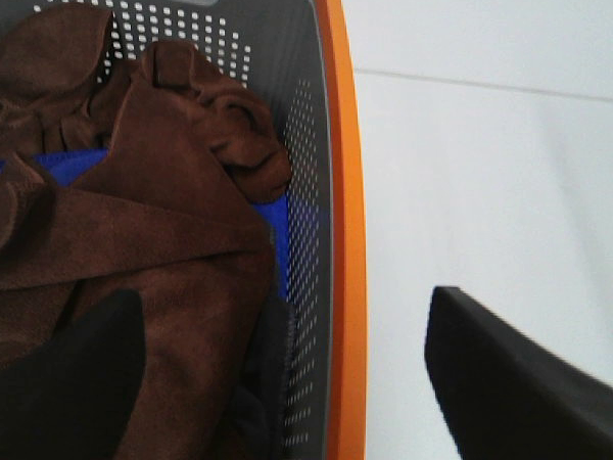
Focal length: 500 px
<question>Say whether the arm needs to shift left or right to align with the dark brown towel @ column 134, row 225.</question>
<answer>left</answer>
<question>How far must the jaws travel forward to reach the level of the dark brown towel @ column 134, row 225?</question>
<answer>roughly 15.3cm</answer>
